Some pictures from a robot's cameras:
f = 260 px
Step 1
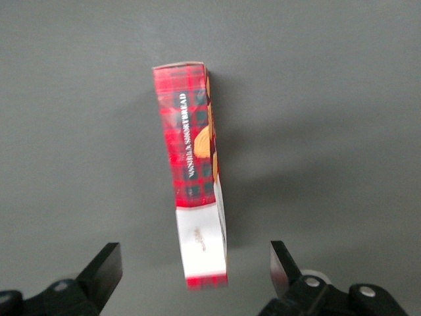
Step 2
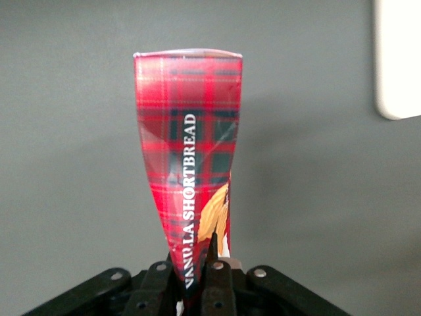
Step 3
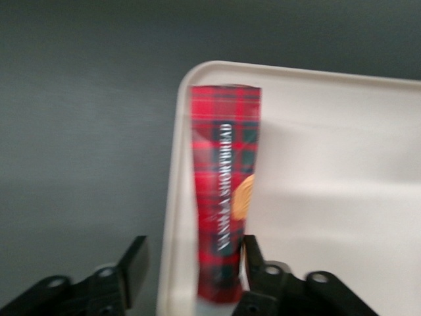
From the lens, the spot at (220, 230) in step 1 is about 23.7 centimetres away.
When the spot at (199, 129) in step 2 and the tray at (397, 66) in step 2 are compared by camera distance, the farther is the tray at (397, 66) in step 2.
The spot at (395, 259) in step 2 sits 45.0 centimetres from the camera.
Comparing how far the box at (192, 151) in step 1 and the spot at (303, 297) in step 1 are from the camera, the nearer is the spot at (303, 297) in step 1.
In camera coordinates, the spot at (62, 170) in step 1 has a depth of 32.7 centimetres.
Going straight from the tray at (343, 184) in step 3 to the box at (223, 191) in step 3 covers 16.3 centimetres.
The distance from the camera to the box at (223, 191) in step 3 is 13.9 centimetres.
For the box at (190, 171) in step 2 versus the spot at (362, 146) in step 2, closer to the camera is the box at (190, 171) in step 2.
